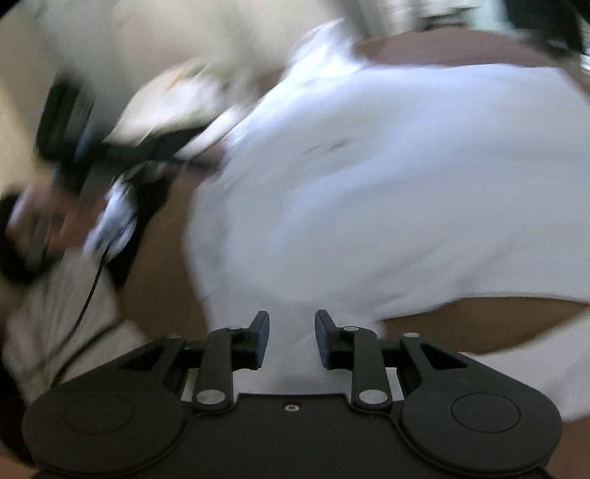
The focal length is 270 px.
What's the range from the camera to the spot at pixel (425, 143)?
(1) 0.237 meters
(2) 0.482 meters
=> (1)
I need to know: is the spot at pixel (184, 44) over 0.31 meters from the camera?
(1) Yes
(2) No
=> (1)
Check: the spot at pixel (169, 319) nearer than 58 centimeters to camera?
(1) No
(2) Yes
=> (2)
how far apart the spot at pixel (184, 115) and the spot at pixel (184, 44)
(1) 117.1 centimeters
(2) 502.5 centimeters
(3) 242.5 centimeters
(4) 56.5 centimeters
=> (4)
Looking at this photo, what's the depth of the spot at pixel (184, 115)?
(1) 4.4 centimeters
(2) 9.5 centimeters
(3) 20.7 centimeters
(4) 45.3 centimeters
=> (4)
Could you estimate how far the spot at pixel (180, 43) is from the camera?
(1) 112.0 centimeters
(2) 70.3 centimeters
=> (2)
